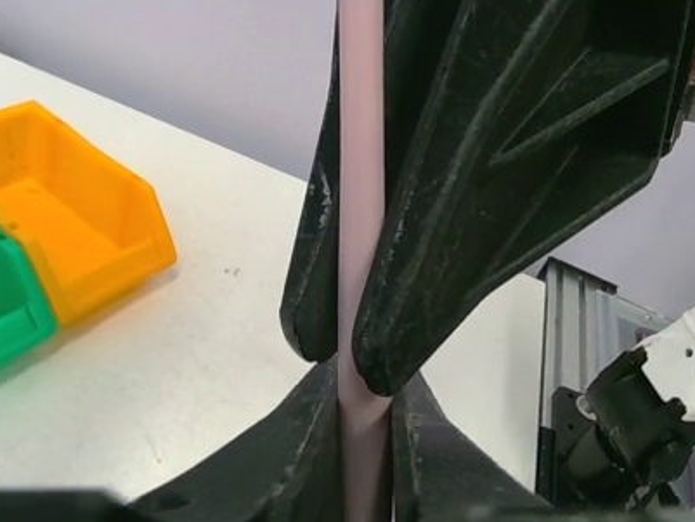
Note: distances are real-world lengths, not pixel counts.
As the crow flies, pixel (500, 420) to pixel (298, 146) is 391 mm.
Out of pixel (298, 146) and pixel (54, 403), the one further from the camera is pixel (298, 146).
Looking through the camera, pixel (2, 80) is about 752 mm away.
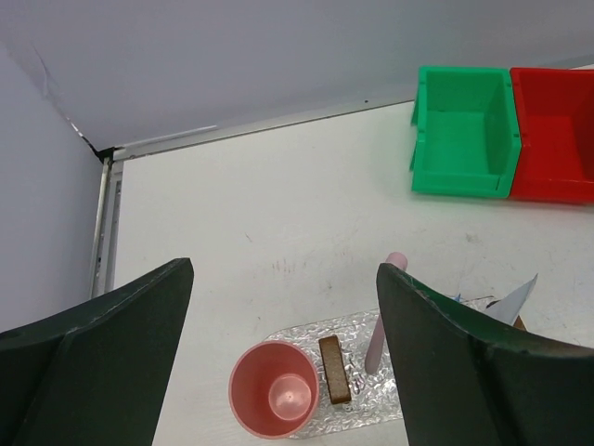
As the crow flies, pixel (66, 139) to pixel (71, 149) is 17 mm.
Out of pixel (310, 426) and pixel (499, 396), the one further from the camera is pixel (310, 426).
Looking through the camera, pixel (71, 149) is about 564 mm away.
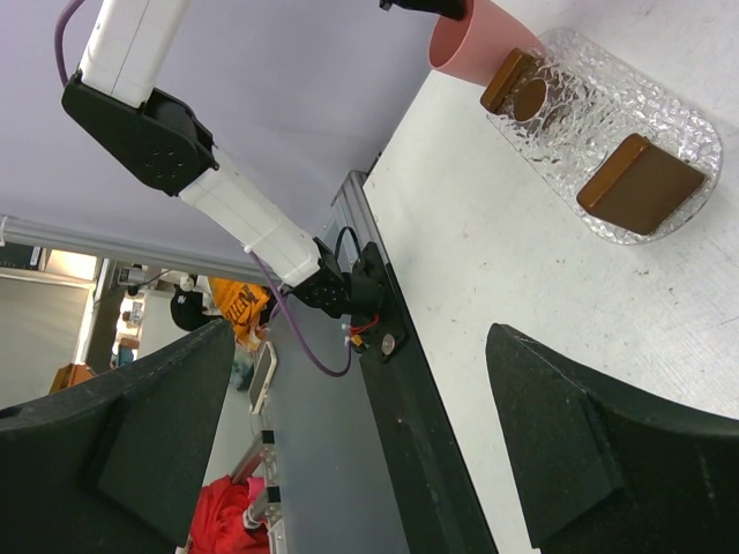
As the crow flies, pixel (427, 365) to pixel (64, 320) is 2968 mm.
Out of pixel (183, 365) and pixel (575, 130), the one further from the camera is pixel (575, 130).
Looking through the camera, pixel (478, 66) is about 444 mm away.
